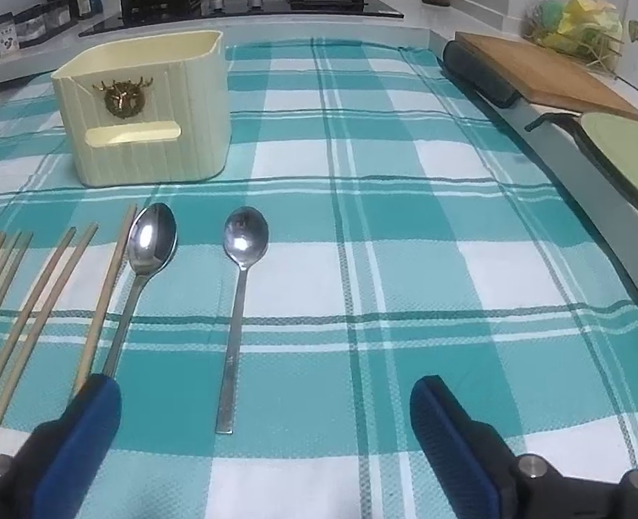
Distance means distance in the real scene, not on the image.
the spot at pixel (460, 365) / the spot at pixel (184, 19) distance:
88.5 centimetres.
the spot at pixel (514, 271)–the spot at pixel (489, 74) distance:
35.7 centimetres.
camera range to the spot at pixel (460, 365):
25.0 centimetres.
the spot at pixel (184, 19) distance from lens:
79.1 centimetres.
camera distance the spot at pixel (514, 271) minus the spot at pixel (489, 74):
-21.7 centimetres.
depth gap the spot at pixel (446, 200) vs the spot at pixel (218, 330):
12.0 centimetres.
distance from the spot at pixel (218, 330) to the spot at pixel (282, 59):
59.1 centimetres.
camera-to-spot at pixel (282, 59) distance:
69.8 centimetres.
